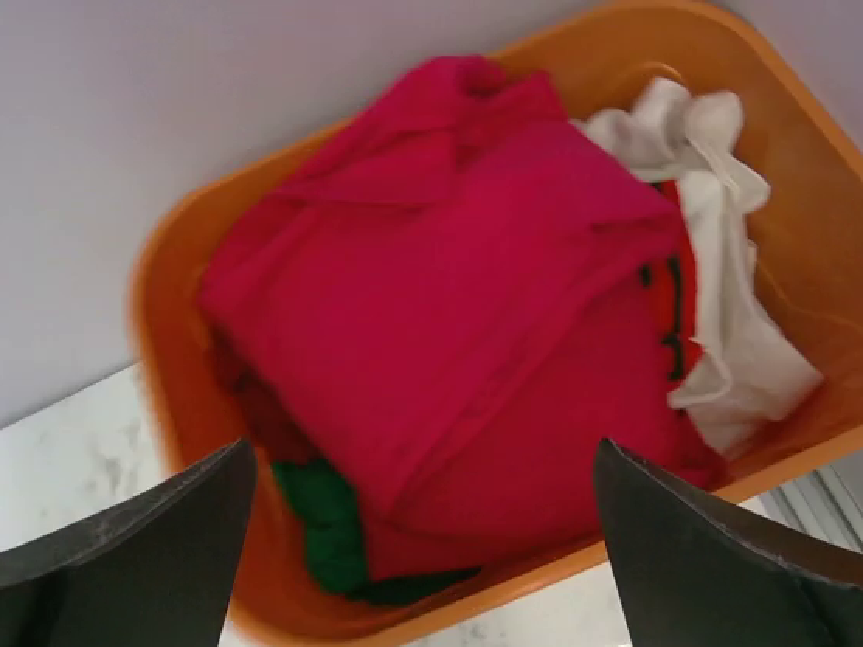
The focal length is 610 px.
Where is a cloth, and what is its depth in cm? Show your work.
Position in the image: (750, 379)
Edges: (650, 84), (762, 423)
Size in the image = sqrt((762 - 650)**2 + (423 - 84)**2) = 357 px
Actual size ~ 21.7 cm
Distance = focal length * actual size / size in the image = 610 * 21.7 / 357 = 37.1 cm
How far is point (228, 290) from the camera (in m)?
0.379
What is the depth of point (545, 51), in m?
0.359
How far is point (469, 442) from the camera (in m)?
0.336
